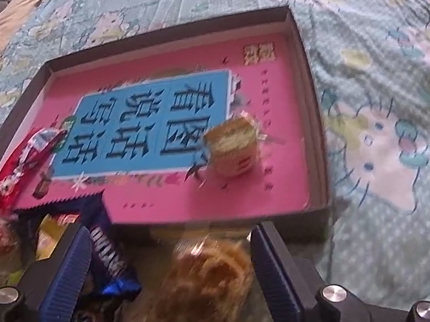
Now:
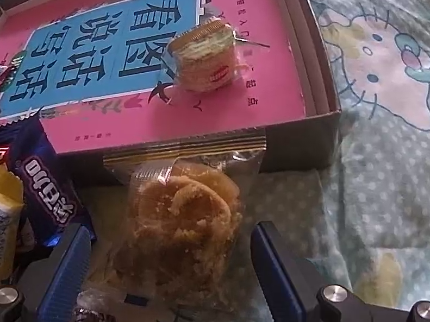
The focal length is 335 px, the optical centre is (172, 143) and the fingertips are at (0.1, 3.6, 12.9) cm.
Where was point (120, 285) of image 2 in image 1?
out of view
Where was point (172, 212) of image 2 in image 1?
[201, 275]
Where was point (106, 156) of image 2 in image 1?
[153, 228]
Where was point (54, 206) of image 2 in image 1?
[109, 263]
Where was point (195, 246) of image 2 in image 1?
[216, 299]
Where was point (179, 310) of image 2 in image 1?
out of view
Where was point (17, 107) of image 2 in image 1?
[70, 170]
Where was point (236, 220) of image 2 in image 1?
[248, 282]
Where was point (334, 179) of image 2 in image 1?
[326, 252]
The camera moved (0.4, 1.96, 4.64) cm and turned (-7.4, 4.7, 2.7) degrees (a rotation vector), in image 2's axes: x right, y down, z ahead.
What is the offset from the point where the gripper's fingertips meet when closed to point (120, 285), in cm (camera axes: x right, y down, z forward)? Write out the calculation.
Match in image 1: out of view, so can't triangulate
Depth ≈ 12.6 cm
Right of the camera ≈ -2.1 cm
Down from the camera ≈ 5.8 cm
Offset = (right, down, depth) − fingertips = (-2.1, 5.8, 12.6) − (0.1, 3.6, 12.9) = (-2.2, 2.2, -0.3) cm
Between the fingers? no
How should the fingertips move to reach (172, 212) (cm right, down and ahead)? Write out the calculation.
Match in image 1: (201, 275)
Lens distortion: too large to triangulate
Depth ≈ 11.6 cm
Right of the camera = (x − centre x) × depth ÷ focal length = (172 − 172) × 11.6 ÷ 335 = 0.0 cm
Down from the camera = (y − centre y) × depth ÷ focal length = (212 − 143) × 11.6 ÷ 335 = 2.4 cm
Offset = (right, down, depth) − fingertips = (0.0, 2.4, 11.6) − (0.1, 3.6, 12.9) = (-0.1, -1.2, -1.3) cm
Between the fingers? maybe
